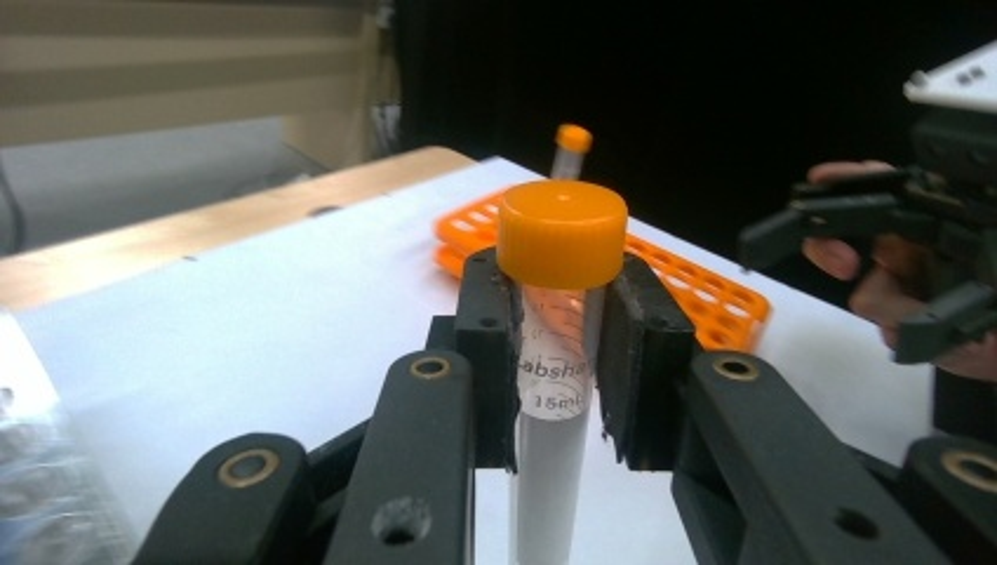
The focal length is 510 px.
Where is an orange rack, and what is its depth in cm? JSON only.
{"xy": [725, 307], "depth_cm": 37.3}
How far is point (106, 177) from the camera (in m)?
1.774
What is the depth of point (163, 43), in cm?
130.7
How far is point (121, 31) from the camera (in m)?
1.228
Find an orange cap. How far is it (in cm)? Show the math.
Pixel: (563, 217)
Edges: (500, 230), (624, 238)
Apparent size = √((624 - 500)² + (238 - 230)²) = 124 px
Real size ≈ 2.2 cm
Depth = focal length × real size / apparent size = 510 × 2.2 / 124 = 9.0 cm
